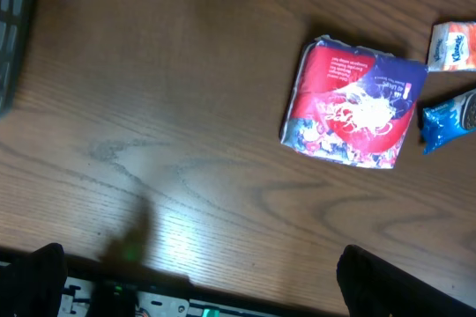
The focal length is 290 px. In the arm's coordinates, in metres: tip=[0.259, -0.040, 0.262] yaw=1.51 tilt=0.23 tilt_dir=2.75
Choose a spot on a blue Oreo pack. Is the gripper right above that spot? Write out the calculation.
Blue Oreo pack: at (451, 120)
Where the gripper would land: (182, 135)
Gap right in the picture ≈ 0.329 m
Gap up in the picture ≈ 0.024 m
Picture right, in the arm's axes = (cos(yaw), sin(yaw)) = (cos(1.51), sin(1.51)) = (0.061, 0.998)
Picture up, in the arm's axes = (-sin(yaw), cos(yaw)) = (-0.998, 0.061)
Move = gap right · picture right + gap up · picture up = 0.329 · (0.061, 0.998) + 0.024 · (-0.998, 0.061) = (-0.004, 0.330) m
New position = tip + move = (0.259, -0.040) + (-0.004, 0.330) = (0.255, 0.290) m
Length of the move = √((-0.004)² + 0.330²) = 0.330 m
Lined up (within 0.02 m)? 0.330 ≥ 0.02, so no
